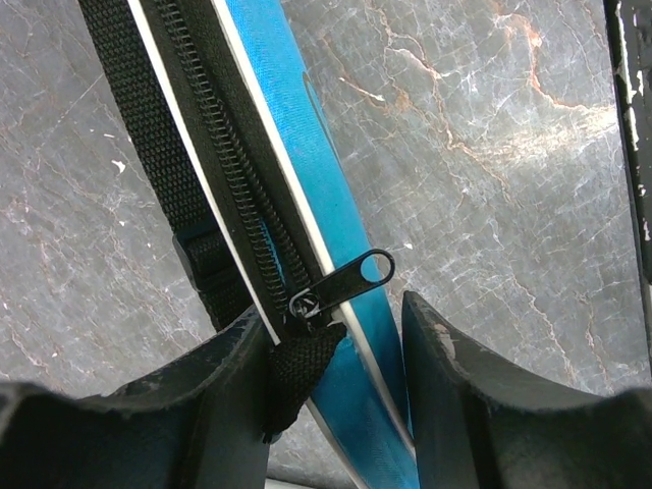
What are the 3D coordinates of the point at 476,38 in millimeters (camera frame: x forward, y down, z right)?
(281, -134, 98)

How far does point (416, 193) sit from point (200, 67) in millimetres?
234

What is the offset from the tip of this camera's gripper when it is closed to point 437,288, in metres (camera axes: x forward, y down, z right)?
(0.197, 0.016, 0.083)

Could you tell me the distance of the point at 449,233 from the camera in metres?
0.33

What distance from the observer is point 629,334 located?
340 mm

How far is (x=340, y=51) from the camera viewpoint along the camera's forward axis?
29.4 centimetres

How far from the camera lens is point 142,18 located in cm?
10.5

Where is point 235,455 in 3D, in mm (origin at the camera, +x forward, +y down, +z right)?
(82, 39, -17)

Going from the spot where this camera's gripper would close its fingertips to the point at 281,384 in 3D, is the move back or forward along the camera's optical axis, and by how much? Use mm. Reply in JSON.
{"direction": "back", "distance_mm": 35}

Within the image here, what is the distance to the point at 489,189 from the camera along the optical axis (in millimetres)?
314

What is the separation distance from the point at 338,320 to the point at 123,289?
0.32m

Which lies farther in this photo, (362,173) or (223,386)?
(362,173)

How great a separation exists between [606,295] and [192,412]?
14.13 inches

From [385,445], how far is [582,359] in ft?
0.99

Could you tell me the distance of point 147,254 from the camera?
365 millimetres

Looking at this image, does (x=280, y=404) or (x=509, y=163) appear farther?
(x=509, y=163)

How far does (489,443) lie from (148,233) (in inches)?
13.60

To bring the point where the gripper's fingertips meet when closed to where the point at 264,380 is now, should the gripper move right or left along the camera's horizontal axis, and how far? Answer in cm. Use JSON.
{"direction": "left", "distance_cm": 2.1}

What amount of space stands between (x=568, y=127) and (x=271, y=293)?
0.27m

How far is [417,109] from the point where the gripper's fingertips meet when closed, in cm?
19.7

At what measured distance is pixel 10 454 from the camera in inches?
1.31

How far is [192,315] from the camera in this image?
380mm

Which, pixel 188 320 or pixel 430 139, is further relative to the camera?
pixel 188 320

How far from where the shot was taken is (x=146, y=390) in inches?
2.85

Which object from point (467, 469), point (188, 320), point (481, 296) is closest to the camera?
point (467, 469)

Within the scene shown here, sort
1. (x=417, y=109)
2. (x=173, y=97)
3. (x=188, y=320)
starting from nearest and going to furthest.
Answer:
1. (x=173, y=97)
2. (x=417, y=109)
3. (x=188, y=320)

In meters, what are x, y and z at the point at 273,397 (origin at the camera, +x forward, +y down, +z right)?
(0.115, 0.040, -0.014)
